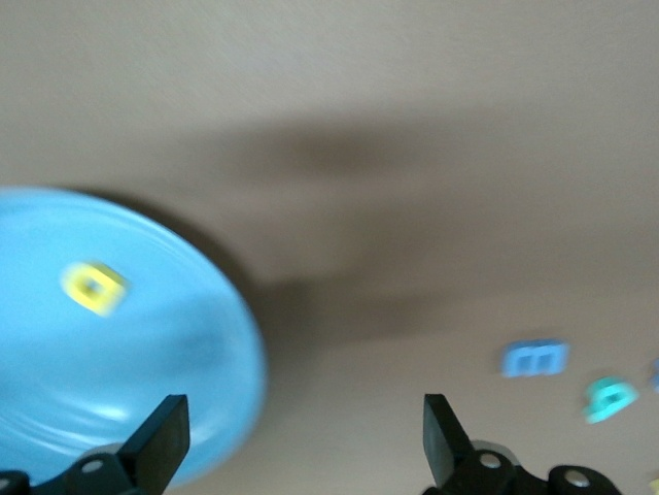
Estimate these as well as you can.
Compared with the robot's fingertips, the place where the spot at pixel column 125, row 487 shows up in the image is lower.
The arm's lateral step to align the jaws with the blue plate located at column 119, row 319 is 11.0 cm left.
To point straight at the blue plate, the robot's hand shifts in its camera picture up.
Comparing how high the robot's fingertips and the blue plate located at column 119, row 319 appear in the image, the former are lower.
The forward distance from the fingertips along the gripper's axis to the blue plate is 6.1 cm.
